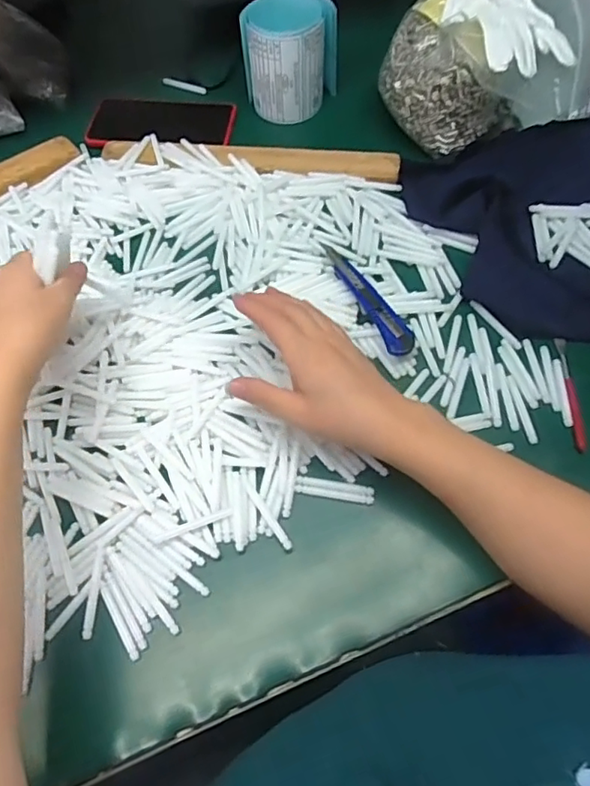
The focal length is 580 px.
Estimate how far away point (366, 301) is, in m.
0.502
